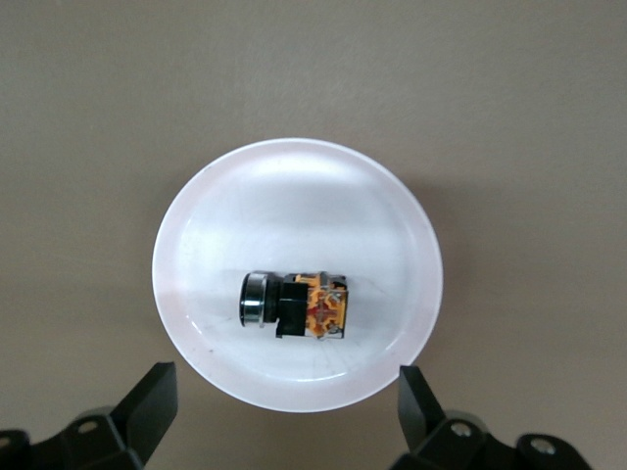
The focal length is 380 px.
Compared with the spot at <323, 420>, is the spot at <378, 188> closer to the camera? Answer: Yes
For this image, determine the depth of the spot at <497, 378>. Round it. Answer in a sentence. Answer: From the viewpoint of this photo, the spot at <497, 378> is 27 cm away.
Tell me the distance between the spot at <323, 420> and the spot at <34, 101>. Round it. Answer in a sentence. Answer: The actual distance between the spot at <323, 420> and the spot at <34, 101> is close to 30 cm.
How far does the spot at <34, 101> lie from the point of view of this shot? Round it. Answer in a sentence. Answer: The image puts the spot at <34, 101> at a depth of 24 cm.
